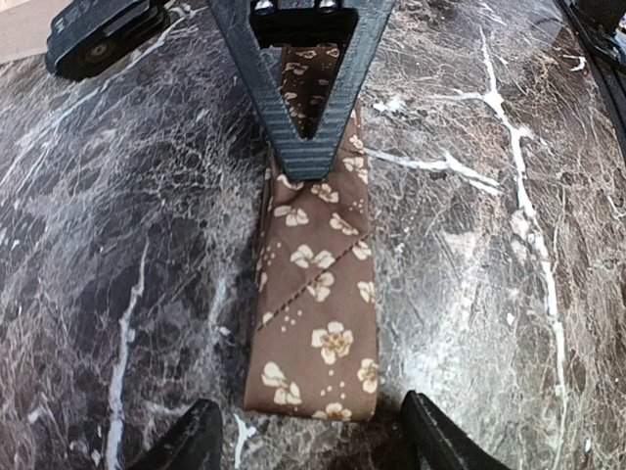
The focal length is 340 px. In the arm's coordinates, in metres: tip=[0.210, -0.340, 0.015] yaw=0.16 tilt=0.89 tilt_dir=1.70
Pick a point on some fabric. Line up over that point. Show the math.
Fabric: pixel (314, 364)
Going straight down, the gripper lands at: (312, 414)
Gap right in the image ≈ -0.001 m
Gap up in the image ≈ 0.015 m
Image right, in the arm's axes = (cos(yaw), sin(yaw)) = (cos(0.16), sin(0.16)) = (0.987, 0.159)
Image up, in the arm's axes = (-sin(yaw), cos(yaw)) = (-0.159, 0.987)
Move = gap right × image right + gap up × image up = -0.001 × (0.987, 0.159) + 0.015 × (-0.159, 0.987) = (-0.003, 0.015) m
New position = tip + move = (0.210, -0.340) + (-0.003, 0.015) = (0.207, -0.325) m
Length of the move = √((-0.003)² + 0.015²) = 0.015 m
Lined up already (within 0.02 m)? 0.015 < 0.02, so yes
